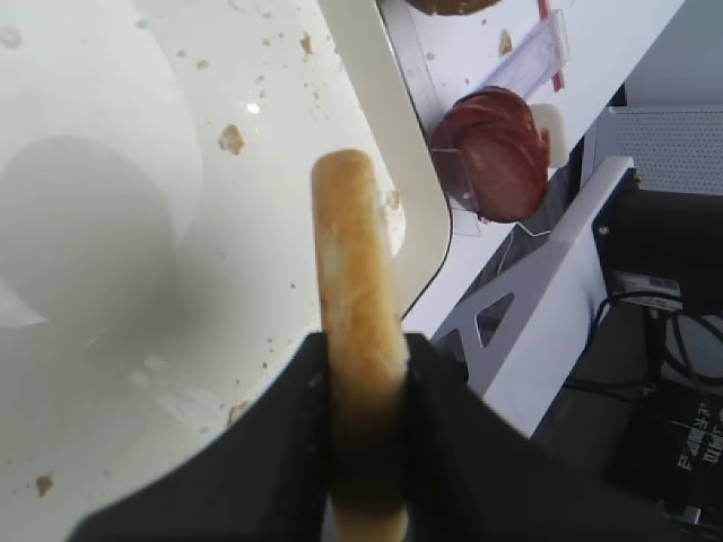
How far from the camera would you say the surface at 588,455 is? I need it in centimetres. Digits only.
237.3
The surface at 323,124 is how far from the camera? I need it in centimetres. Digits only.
24.9
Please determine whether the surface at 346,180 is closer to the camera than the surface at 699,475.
Yes.
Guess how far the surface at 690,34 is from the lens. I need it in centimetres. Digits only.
148.8
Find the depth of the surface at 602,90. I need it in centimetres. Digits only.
46.0
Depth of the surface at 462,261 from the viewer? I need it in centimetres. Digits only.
35.2
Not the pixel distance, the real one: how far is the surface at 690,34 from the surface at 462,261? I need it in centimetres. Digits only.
150.9
